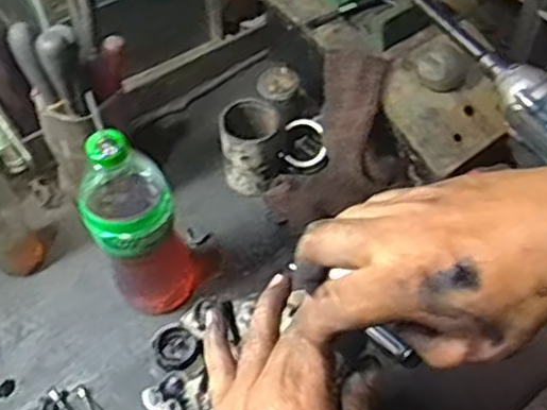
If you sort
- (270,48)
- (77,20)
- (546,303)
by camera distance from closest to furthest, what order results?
1. (546,303)
2. (77,20)
3. (270,48)

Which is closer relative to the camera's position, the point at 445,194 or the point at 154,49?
the point at 445,194

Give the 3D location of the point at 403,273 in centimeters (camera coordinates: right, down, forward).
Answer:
(6.3, 3.3, 34.2)

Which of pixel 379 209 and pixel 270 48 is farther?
pixel 270 48

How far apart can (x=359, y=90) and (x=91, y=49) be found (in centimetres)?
29.8

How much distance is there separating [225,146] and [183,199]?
0.320 ft

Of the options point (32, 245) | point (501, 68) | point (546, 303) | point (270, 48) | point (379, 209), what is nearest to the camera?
point (546, 303)

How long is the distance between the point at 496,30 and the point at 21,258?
1.469m

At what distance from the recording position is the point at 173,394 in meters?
0.512

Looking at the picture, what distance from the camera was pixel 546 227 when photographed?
33.2 centimetres

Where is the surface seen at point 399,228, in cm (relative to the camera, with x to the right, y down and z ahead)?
(6.4, 1.2, 35.8)

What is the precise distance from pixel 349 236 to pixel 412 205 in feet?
0.119

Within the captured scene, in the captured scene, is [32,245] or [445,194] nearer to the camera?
[445,194]

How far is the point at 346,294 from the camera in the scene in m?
0.349

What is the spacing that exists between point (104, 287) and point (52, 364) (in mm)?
95

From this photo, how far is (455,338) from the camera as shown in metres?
0.358

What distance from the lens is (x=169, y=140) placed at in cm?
94.7

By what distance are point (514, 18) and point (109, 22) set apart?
3.972ft

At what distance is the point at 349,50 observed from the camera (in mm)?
875

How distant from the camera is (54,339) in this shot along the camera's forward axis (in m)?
0.803

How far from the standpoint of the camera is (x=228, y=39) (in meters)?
1.038

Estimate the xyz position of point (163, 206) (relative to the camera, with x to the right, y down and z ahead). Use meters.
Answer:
(-0.099, 0.001, 0.670)

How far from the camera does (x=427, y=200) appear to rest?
14.45 inches
